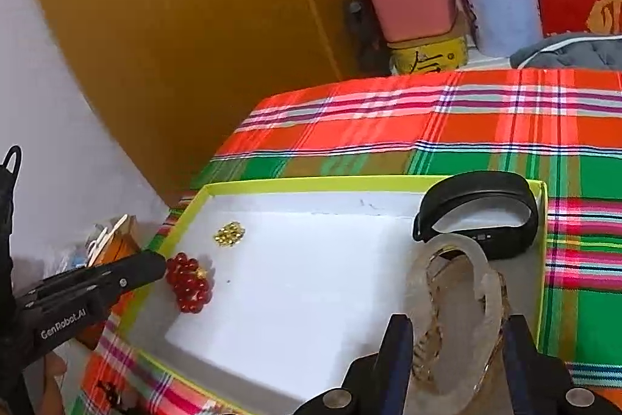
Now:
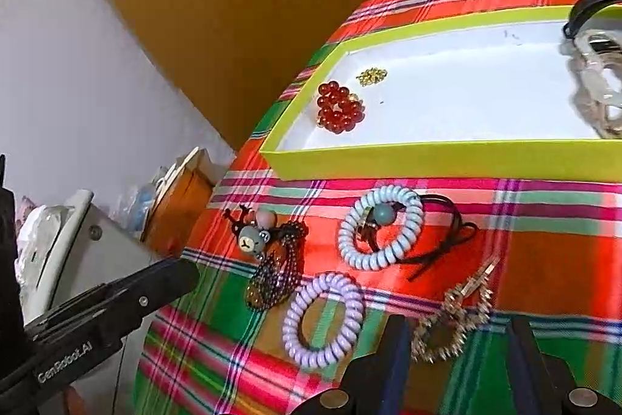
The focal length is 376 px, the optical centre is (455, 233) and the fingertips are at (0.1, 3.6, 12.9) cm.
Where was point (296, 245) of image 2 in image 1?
out of view
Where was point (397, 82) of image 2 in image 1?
[253, 248]
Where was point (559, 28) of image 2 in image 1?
[414, 212]
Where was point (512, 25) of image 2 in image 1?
[368, 194]
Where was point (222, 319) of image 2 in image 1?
out of view
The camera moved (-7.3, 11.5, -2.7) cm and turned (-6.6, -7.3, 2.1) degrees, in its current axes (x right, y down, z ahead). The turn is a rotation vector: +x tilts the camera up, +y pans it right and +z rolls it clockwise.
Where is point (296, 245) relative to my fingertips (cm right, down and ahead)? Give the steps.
Same point in image 1: out of view, so can't triangulate
Estimated depth: about 22.5 cm
Right of the camera: about -10.1 cm
Down from the camera: about 0.8 cm
From the fingertips = (right, down, depth) - fingertips = (-10.1, 0.8, 22.5) - (0.1, 3.6, 12.9) = (-10.2, -2.8, 9.6) cm
Between the fingers? no
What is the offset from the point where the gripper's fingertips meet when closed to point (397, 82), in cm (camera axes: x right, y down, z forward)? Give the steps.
Same point in image 1: (253, 248)
Lens distortion: too large to triangulate
Estimated depth: about 29.6 cm
Right of the camera: about -4.8 cm
Down from the camera: about -12.7 cm
From the fingertips = (right, down, depth) - fingertips = (-4.8, -12.7, 29.6) - (0.1, 3.6, 12.9) = (-4.9, -16.3, 16.7) cm
Between the fingers? no
